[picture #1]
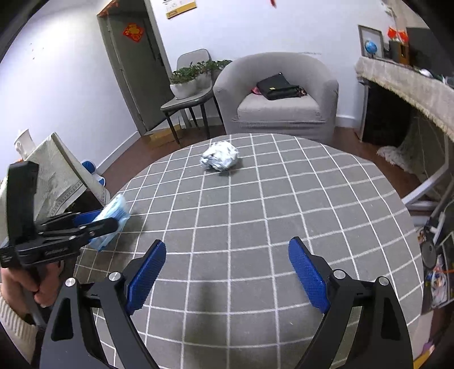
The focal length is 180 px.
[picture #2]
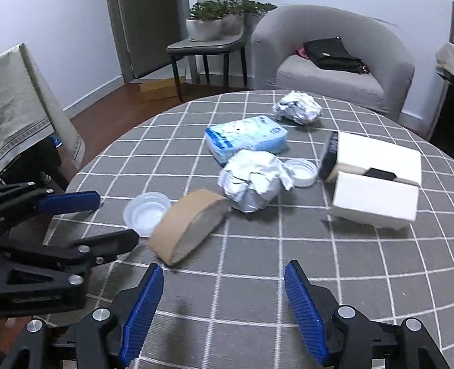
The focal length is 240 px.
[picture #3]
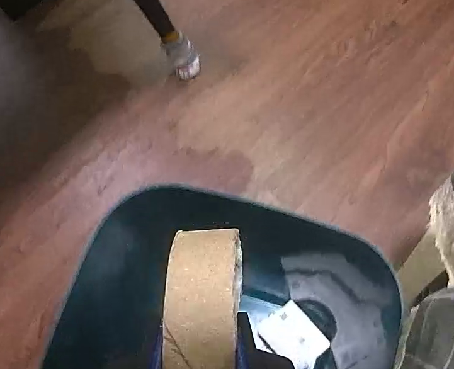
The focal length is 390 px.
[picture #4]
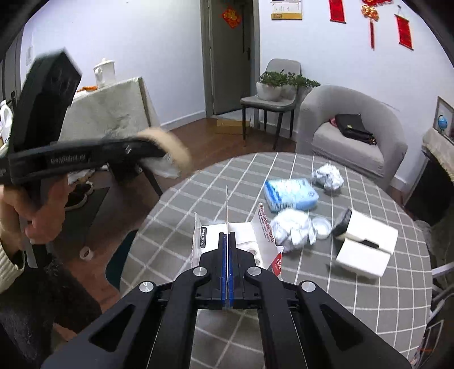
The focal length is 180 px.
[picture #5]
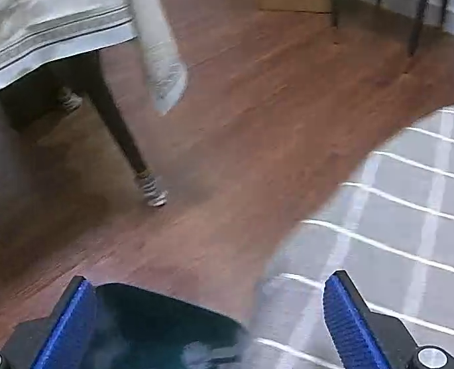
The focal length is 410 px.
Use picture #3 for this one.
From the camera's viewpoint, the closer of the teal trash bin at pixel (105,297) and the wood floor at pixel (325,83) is the teal trash bin.
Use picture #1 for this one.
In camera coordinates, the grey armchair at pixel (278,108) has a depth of 0.862 m.
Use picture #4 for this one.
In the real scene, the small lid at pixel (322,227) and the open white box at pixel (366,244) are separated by 0.071 m, point to point.
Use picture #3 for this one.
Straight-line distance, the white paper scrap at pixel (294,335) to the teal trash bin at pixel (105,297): 0.249 m.
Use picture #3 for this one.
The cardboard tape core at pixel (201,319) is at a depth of 0.099 m.
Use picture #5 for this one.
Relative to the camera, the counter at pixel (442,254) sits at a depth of 0.177 m.
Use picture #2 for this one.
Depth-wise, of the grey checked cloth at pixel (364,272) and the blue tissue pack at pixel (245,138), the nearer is the grey checked cloth.
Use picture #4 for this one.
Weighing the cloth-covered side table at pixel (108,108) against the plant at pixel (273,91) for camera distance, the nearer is the cloth-covered side table.
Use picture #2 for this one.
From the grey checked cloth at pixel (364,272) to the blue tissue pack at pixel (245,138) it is 0.159 m.
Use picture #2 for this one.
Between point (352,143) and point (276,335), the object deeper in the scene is point (352,143).
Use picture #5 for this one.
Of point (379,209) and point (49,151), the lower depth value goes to point (379,209).
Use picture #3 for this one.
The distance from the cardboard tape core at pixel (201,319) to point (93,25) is 0.875 m.
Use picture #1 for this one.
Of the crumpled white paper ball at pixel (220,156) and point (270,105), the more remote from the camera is point (270,105).
